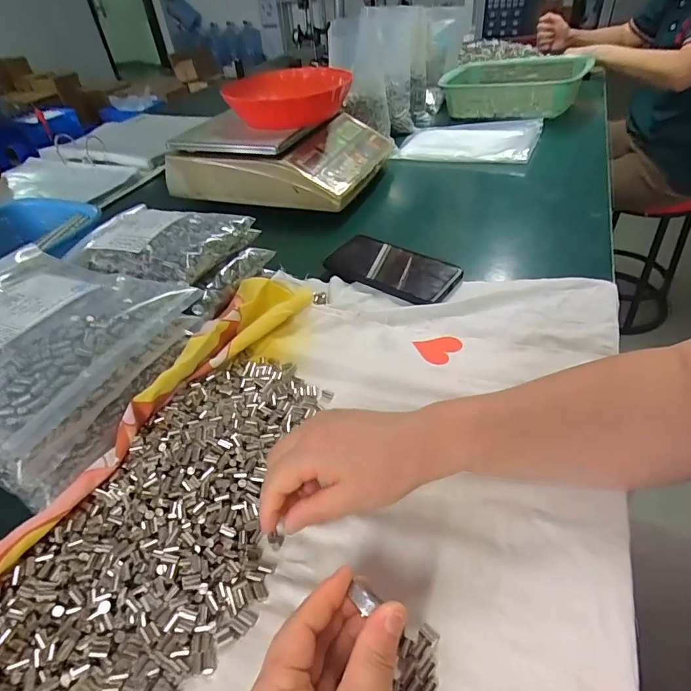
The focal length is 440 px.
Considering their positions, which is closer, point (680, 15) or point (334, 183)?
point (334, 183)

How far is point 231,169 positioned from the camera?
673 millimetres

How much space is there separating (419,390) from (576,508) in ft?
0.496

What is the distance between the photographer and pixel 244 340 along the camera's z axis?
0.440m

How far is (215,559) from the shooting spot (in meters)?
0.291

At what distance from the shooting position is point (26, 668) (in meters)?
0.252

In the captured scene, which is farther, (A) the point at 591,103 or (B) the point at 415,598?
(A) the point at 591,103

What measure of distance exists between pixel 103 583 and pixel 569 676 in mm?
281

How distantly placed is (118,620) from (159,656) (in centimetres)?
3.5

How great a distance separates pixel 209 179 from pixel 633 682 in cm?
73.9

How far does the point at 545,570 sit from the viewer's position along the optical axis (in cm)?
27.5

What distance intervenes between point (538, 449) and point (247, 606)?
21.0 cm

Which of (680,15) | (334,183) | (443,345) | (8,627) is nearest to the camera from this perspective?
(8,627)

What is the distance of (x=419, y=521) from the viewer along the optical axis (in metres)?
0.305

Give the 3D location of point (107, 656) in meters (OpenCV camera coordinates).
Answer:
(-0.140, 0.183, 0.259)

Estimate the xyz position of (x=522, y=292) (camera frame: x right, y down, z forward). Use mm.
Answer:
(194, -58, 481)

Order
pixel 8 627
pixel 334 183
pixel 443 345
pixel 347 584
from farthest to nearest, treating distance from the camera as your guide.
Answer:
pixel 334 183 > pixel 443 345 > pixel 8 627 > pixel 347 584

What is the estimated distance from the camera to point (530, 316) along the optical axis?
452 mm

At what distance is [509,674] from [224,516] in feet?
0.655

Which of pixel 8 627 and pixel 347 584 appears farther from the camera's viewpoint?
pixel 8 627

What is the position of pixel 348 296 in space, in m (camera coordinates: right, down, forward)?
(0.003, -0.058, 0.519)

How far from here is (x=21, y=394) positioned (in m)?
0.296

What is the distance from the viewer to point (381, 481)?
27.0 centimetres
